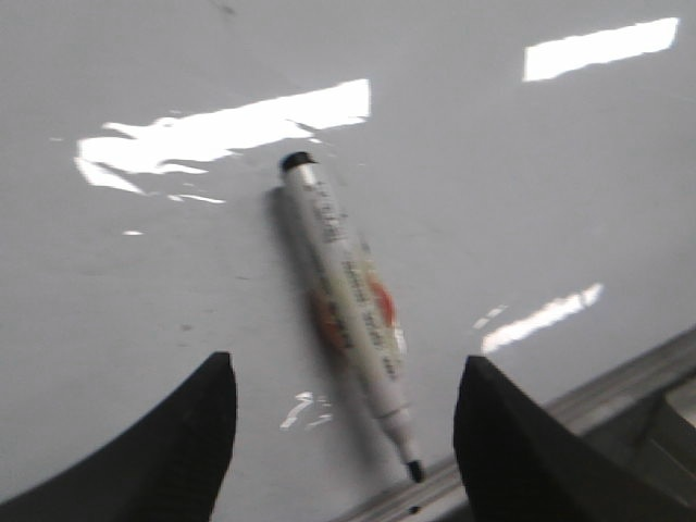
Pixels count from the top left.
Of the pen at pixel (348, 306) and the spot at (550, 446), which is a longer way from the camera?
The pen at pixel (348, 306)
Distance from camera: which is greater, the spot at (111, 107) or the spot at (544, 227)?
The spot at (544, 227)
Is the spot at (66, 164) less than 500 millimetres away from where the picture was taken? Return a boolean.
True
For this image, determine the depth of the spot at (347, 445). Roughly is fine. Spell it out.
Two hundred five millimetres
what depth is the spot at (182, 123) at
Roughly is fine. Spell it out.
Two hundred seventeen millimetres
